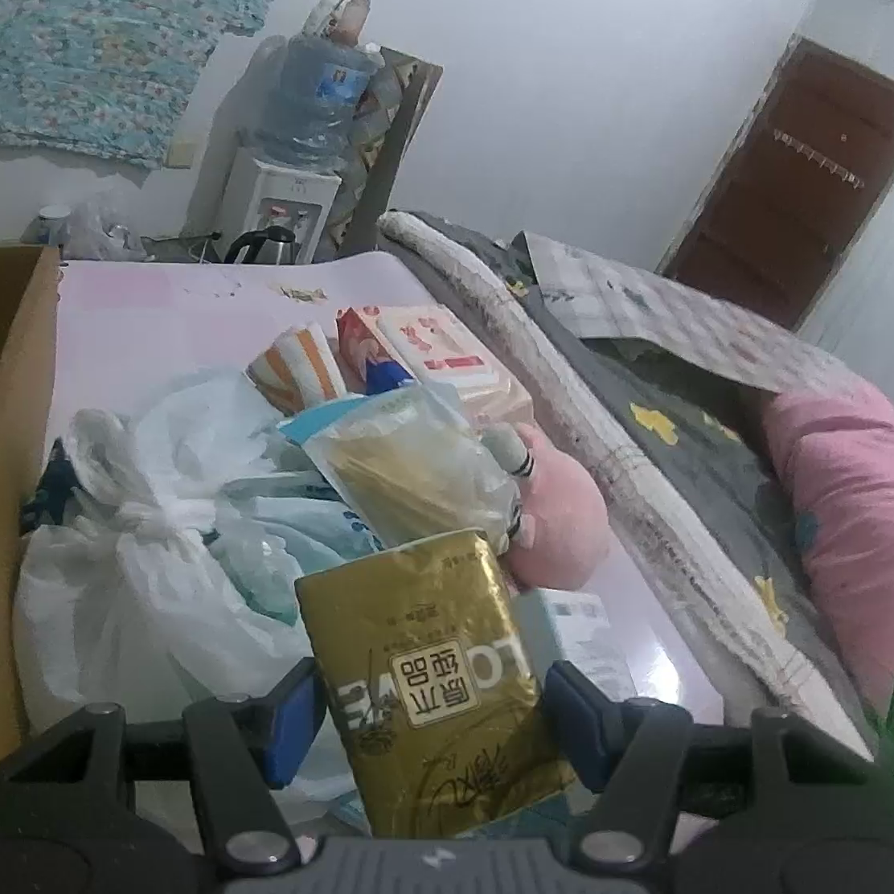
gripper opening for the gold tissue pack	0.043 m.
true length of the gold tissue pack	0.063 m.
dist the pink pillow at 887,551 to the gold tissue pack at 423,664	0.553 m.
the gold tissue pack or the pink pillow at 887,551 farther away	The pink pillow.
